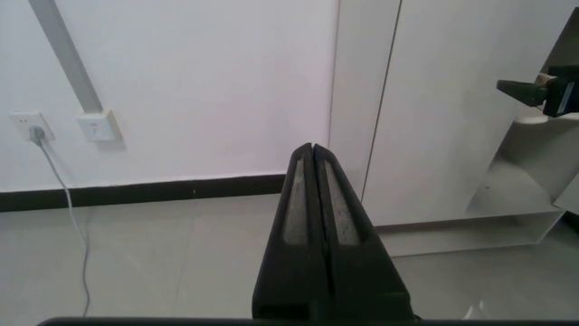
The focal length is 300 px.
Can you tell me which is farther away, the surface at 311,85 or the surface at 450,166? The surface at 311,85
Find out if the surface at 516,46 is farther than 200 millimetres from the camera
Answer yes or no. Yes
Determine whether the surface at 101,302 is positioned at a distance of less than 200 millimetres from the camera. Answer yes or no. No
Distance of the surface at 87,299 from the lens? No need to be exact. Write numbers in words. Five hundred five millimetres
